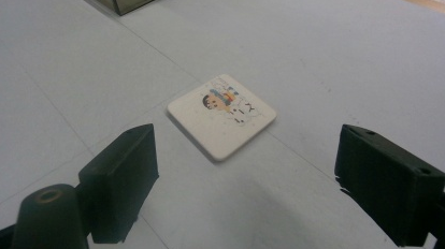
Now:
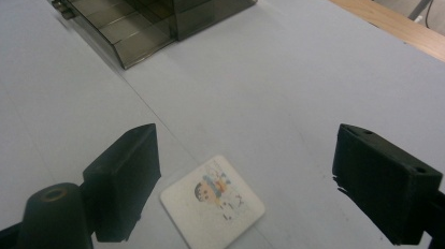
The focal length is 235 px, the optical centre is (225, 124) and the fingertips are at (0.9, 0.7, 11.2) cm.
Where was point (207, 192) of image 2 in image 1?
[216, 102]
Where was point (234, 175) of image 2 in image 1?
[242, 88]
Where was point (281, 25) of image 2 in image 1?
out of view
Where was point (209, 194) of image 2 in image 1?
[217, 103]
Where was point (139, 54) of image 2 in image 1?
[133, 3]
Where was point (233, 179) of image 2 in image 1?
[241, 92]
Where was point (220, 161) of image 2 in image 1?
[226, 78]
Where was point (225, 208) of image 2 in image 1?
[235, 114]
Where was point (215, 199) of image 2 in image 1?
[224, 106]
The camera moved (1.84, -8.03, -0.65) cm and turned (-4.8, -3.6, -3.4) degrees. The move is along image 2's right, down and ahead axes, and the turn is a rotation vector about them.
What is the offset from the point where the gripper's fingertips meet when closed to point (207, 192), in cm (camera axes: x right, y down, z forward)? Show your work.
Match in image 1: (216, 102)
Lens distortion: small
With the camera's turn undone = (216, 102) rotated by (4.8, 3.6, 3.4) degrees = (233, 82)
Shift in y = 82 − 192 = -110 px
Pixels from centre = 82 − 124 = -42 px
Depth = (focal length × move down − pixels from centre × move ahead) ÷ shift = (235 × (-8.03) − (-42) × (-0.65)) ÷ (-110) = (-1887.05 − 27.3) ÷ (-110) = -1914.35 ÷ (-110) = 17.4 cm
Right of the camera = (x − centre x) × depth ÷ focal length = (207 − 225) × 17.4 ÷ 235 = -1.3 cm
Down from the camera = (y − centre y) × depth ÷ focal length = (192 − 124) × 17.4 ÷ 235 = 5.0 cm
From the fingertips = (right, down, depth) − fingertips = (-1.3, 5.0, 17.4) − (0.9, 0.7, 11.2) = (-2.2, 4.3, 6.2) cm
Between the fingers? no
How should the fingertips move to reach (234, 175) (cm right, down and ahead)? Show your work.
Match in image 1: (242, 88)
Lens distortion: small
With the camera's turn undone = (242, 88) rotated by (4.8, 3.6, 3.4) degrees = (260, 69)
Shift in y = 69 − 175 = -106 px
Pixels from centre = 69 − 124 = -55 px
Depth = (focal length × move down − pixels from centre × move ahead) ÷ shift = (235 × (-8.03) − (-55) × (-0.65)) ÷ (-106) = (-1887.05 − 35.75) ÷ (-106) = -1922.8 ÷ (-106) = 18.1 cm
Right of the camera = (x − centre x) × depth ÷ focal length = (234 − 225) × 18.1 ÷ 235 = 0.7 cm
Down from the camera = (y − centre y) × depth ÷ focal length = (175 − 124) × 18.1 ÷ 235 = 3.9 cm
From the fingertips = (right, down, depth) − fingertips = (0.7, 3.9, 18.1) − (0.9, 0.7, 11.2) = (-0.2, 3.2, 6.9) cm
Between the fingers? no
